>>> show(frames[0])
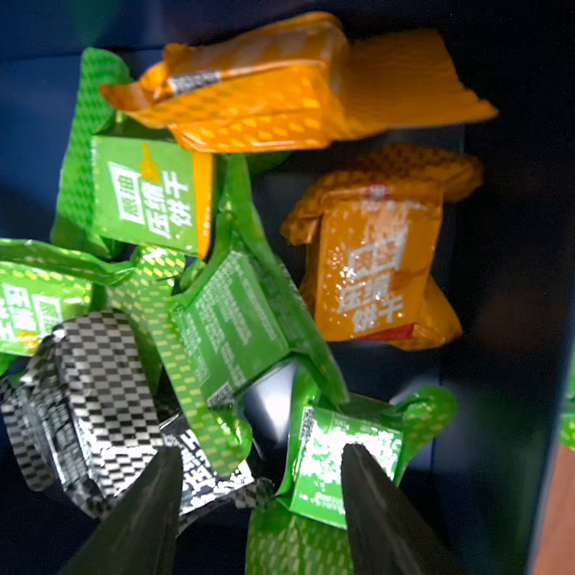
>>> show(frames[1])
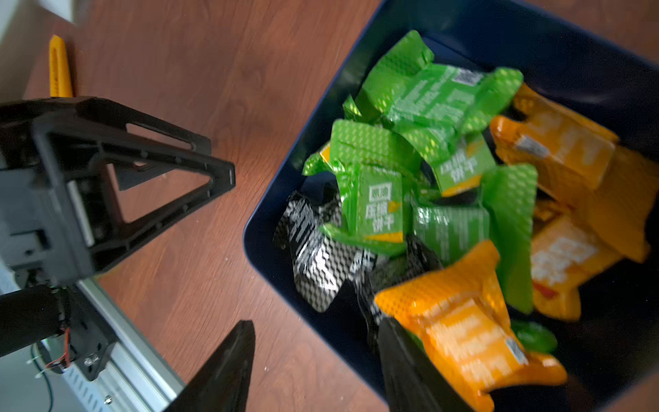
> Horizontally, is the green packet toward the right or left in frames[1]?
right
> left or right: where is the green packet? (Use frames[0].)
left
